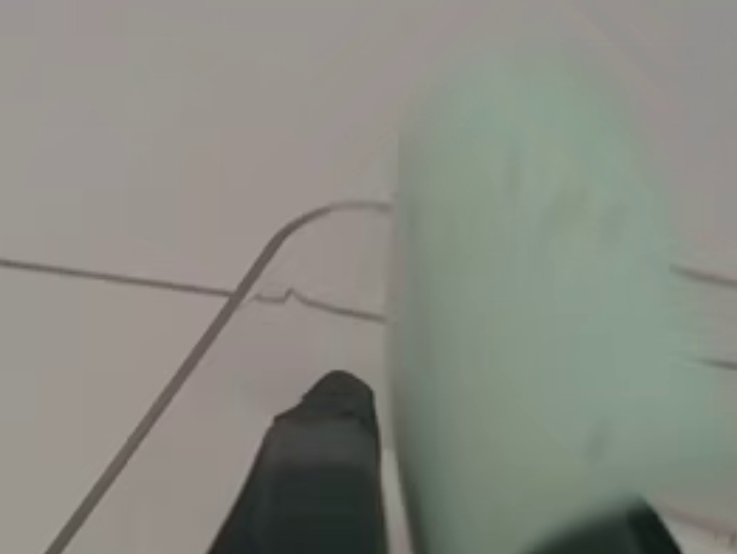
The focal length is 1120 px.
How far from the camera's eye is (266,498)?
76mm

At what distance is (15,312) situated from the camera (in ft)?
0.836

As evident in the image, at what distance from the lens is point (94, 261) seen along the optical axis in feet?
0.871

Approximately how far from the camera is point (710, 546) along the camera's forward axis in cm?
19.5
